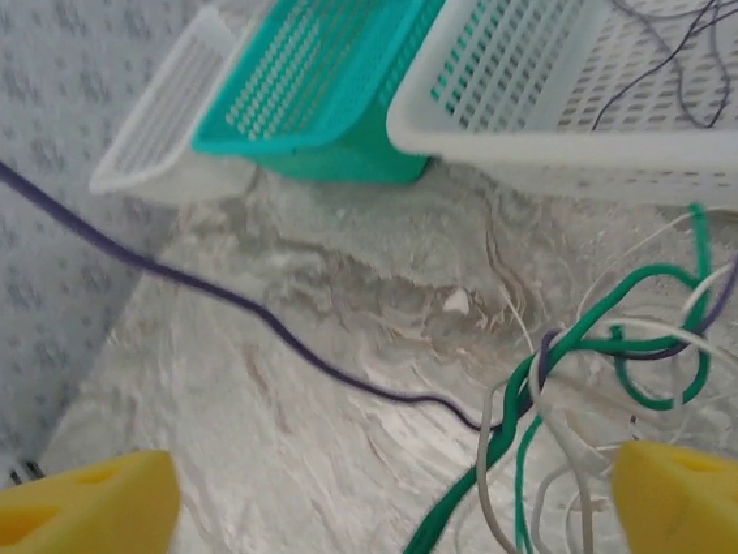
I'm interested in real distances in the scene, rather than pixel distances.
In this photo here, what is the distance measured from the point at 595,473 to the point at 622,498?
17.6cm

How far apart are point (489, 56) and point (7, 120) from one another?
61.7 cm

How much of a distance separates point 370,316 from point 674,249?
21.2 cm

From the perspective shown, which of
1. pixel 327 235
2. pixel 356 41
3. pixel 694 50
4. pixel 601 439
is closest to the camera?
pixel 601 439

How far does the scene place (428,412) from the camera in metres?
0.322

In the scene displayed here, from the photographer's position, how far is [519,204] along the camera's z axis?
353mm

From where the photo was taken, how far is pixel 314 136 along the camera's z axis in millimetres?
360

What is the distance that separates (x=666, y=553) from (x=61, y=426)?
728 mm

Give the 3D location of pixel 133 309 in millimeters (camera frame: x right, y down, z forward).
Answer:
(-309, 43, 678)

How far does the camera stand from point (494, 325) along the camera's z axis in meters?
0.321

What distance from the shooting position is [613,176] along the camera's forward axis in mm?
245

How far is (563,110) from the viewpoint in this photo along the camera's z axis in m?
0.358

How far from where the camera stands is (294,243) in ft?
1.670

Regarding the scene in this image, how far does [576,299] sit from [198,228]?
513 millimetres

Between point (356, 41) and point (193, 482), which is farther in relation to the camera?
point (356, 41)

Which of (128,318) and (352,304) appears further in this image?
(128,318)

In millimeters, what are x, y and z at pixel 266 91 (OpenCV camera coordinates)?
(-110, -200, 552)

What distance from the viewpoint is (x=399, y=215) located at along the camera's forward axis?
429 mm

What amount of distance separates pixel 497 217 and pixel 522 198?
0.021 meters

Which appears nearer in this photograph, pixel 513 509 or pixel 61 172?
pixel 513 509

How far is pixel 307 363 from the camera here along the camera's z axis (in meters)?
0.416

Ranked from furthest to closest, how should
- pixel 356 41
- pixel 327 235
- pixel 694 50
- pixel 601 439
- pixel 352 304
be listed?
1. pixel 356 41
2. pixel 327 235
3. pixel 352 304
4. pixel 694 50
5. pixel 601 439

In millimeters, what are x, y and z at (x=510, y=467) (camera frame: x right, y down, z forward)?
(77, 103, 273)
